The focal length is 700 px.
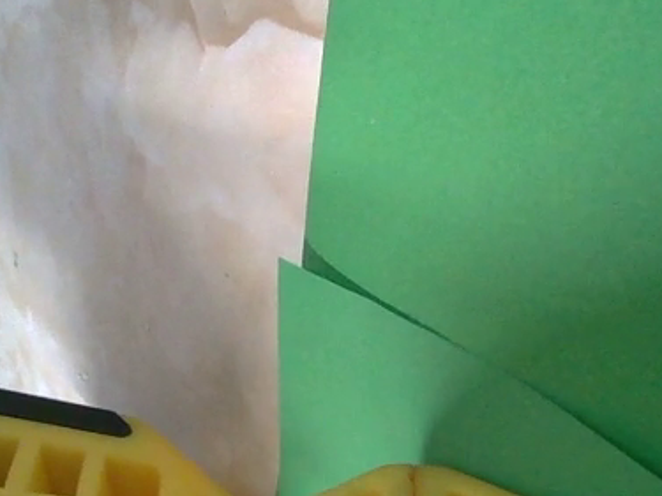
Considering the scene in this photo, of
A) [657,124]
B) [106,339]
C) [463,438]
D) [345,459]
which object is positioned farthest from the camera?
[106,339]

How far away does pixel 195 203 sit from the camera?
136mm

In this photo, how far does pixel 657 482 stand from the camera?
0.07m

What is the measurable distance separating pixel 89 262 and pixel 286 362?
86mm

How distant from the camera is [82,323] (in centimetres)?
19.4

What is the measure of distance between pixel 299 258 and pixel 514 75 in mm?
50

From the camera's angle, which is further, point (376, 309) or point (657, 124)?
point (376, 309)

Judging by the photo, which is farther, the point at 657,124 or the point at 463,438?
the point at 463,438

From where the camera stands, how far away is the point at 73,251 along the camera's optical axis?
192 mm

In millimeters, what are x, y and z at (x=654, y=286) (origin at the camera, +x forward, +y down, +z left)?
(65, 4, -32)

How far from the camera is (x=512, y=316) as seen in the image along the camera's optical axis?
78 millimetres

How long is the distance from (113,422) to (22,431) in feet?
0.05

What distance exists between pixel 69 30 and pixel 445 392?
135 mm

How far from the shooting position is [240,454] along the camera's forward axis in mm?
137

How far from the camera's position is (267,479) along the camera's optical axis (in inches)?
5.14

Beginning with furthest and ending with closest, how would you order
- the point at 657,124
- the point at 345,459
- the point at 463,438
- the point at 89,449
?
the point at 89,449, the point at 345,459, the point at 463,438, the point at 657,124

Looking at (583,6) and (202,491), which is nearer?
(583,6)

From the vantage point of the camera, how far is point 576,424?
0.07 meters

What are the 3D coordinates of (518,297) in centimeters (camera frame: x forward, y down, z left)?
(7.8, 0.6, -2.1)

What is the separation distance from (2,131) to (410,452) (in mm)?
183

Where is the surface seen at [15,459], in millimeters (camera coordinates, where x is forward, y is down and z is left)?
(121, 35, 52)

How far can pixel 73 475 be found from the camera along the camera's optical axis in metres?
0.13
